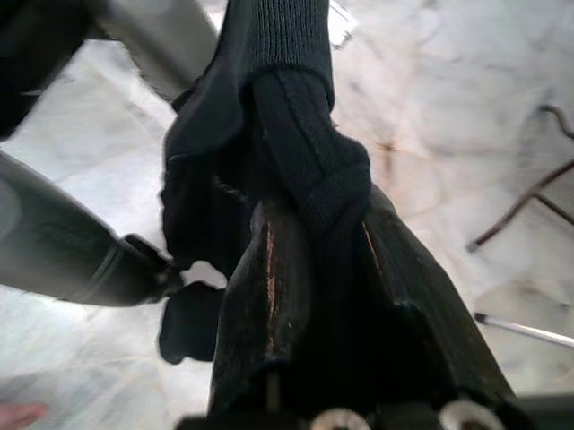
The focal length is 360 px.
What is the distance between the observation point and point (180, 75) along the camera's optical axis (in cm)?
32.7

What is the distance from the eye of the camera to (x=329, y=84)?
0.284ft

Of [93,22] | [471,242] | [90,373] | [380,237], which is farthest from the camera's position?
[471,242]

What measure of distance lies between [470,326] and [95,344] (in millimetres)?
908

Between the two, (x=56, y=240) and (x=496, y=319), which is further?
(x=496, y=319)

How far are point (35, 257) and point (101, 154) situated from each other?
0.71 metres

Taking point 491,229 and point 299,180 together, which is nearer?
point 299,180

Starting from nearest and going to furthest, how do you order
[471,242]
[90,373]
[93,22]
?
[93,22] → [90,373] → [471,242]

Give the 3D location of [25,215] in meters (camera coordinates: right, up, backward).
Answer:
(-0.181, -0.004, -0.251)

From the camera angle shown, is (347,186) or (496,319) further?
(496,319)

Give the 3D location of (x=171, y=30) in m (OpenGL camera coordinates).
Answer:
(-0.093, 0.146, -0.294)

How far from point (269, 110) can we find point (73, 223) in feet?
0.89

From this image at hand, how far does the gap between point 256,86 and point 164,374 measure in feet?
2.87

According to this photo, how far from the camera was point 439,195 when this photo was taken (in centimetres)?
105.4

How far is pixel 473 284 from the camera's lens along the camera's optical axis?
1002 millimetres

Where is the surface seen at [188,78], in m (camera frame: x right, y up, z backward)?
(-0.089, 0.121, -0.332)

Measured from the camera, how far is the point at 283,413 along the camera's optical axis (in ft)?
0.20

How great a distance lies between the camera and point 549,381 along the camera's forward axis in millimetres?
972

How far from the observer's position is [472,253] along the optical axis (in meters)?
1.03

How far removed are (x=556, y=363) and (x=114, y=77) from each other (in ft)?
4.66

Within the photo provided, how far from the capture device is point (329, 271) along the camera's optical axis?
0.07m

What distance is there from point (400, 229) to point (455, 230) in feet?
3.53

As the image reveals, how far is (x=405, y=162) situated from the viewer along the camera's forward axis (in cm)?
106.2
